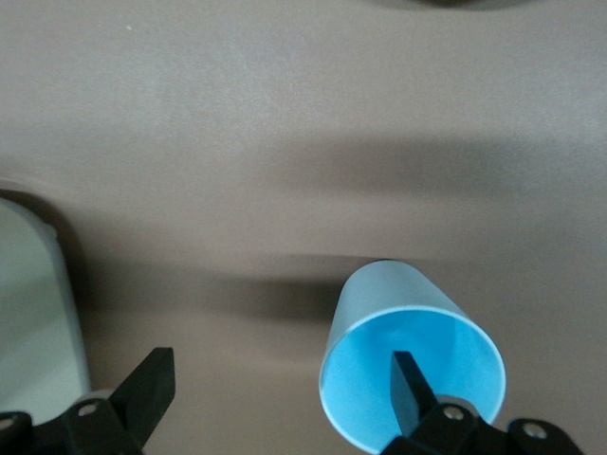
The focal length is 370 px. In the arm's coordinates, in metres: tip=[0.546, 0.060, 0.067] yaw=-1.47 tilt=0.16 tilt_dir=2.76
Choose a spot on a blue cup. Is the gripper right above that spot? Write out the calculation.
Blue cup: pixel (391, 310)
Where the gripper would land: (299, 300)
Offset right in the image ≈ 0.046 m
Offset up in the image ≈ 0.034 m, ignoring height (the point only appears below the landing spot because of the viewpoint)
Image right, in the arm's axes = (cos(yaw), sin(yaw)) = (cos(-1.47), sin(-1.47)) = (0.101, -0.995)
Image up, in the arm's axes = (-sin(yaw), cos(yaw)) = (0.995, 0.101)
Move = offset right × image right + offset up × image up = 0.046 × (0.101, -0.995) + 0.034 × (0.995, 0.101) = (0.038, -0.042) m
Goal = tip + move = (0.546, 0.060) + (0.038, -0.042) = (0.584, 0.018) m
Distance to move = √(0.038² + (-0.042)²) = 0.057 m
Lined up (within 0.02 m)? 0.057 ≥ 0.02, so no
